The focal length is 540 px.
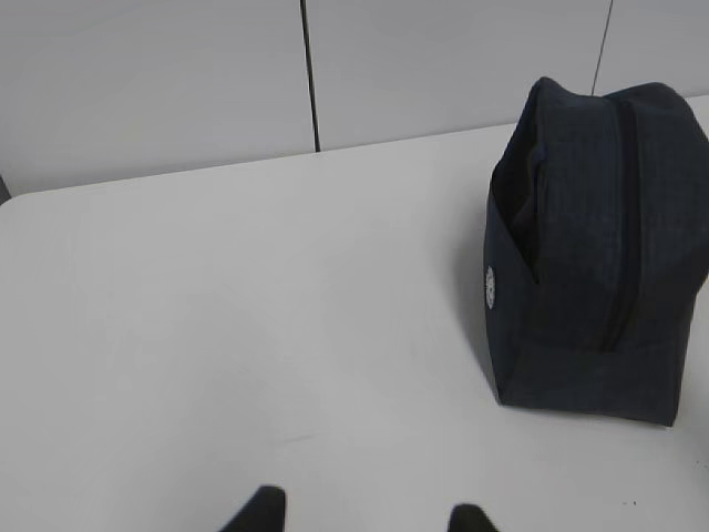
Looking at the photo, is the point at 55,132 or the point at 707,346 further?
the point at 55,132

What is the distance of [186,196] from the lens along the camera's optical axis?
621 millimetres

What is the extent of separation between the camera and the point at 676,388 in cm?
37.1

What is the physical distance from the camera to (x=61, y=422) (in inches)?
16.26

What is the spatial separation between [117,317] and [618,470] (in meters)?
0.417

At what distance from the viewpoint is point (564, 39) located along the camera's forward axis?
66.5 cm

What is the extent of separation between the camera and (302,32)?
0.601 meters

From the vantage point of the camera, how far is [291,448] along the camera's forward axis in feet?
1.287

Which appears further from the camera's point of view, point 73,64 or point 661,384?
point 73,64

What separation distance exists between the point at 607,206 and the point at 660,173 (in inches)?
1.47

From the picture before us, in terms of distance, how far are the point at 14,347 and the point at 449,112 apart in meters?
0.540

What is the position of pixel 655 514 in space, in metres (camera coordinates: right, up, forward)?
(0.192, -0.170, 0.351)

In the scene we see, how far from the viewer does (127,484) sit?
376mm

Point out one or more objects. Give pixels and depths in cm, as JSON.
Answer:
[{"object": "lunch bag", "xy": [598, 255], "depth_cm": 32.1}]

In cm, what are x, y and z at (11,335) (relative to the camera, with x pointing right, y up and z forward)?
(-29.8, -7.6, 47.8)

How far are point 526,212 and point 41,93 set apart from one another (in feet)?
1.718

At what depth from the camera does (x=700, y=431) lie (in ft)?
1.287

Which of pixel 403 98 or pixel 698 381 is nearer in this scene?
pixel 698 381
